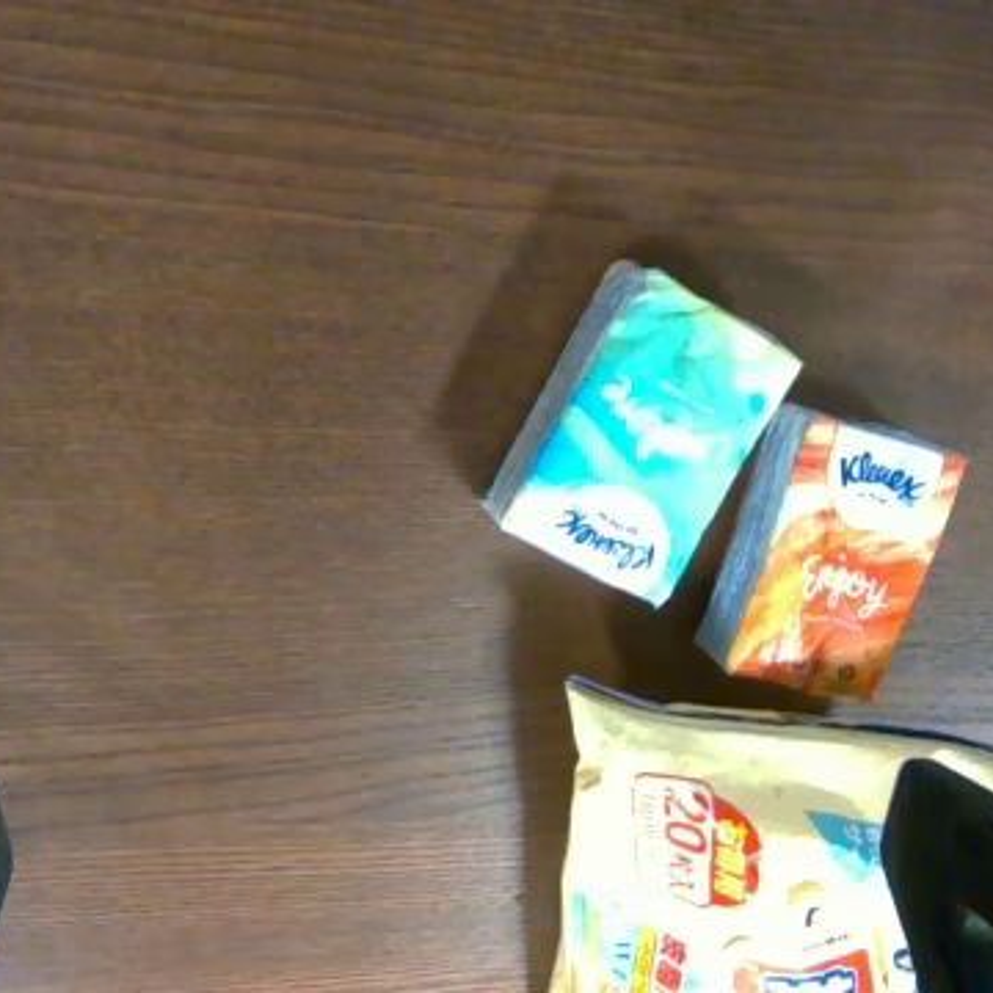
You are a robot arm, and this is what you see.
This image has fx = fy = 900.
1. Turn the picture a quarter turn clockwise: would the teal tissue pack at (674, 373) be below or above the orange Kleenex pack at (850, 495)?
above
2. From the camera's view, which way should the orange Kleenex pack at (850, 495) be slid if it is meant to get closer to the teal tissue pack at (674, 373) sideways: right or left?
left
